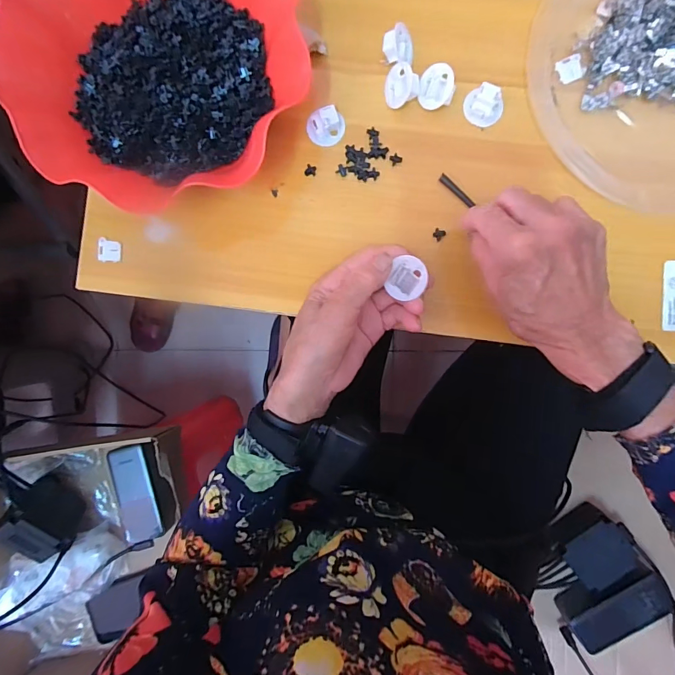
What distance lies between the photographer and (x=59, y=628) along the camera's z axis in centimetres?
50.6

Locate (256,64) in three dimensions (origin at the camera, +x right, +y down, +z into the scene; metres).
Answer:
(-0.065, -0.218, 0.316)

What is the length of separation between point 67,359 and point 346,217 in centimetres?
61.0

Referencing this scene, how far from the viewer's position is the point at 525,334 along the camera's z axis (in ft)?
0.907

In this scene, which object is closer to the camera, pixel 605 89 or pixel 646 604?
pixel 605 89

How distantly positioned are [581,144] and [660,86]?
7.3cm

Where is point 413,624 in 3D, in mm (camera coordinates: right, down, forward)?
(52, 198, 272)

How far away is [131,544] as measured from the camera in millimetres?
496

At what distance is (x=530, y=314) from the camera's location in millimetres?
266

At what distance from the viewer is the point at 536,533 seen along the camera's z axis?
1.315 feet

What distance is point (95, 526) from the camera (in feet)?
1.686

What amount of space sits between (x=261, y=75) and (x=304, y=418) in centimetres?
27.4

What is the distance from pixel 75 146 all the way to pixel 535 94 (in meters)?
0.371

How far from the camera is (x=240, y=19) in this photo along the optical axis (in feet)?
1.031

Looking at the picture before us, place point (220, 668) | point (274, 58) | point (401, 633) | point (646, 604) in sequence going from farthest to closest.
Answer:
point (646, 604) → point (274, 58) → point (401, 633) → point (220, 668)

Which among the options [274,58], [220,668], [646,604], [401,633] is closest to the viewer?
[220,668]

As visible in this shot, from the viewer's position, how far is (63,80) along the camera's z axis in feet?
1.026

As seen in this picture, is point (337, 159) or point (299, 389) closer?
point (299, 389)

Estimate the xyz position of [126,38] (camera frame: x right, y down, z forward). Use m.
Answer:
(-0.166, -0.235, 0.311)

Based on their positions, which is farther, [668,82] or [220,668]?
[668,82]

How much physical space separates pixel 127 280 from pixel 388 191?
0.249 m

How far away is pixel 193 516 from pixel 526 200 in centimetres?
34.4

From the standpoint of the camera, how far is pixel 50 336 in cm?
70.4
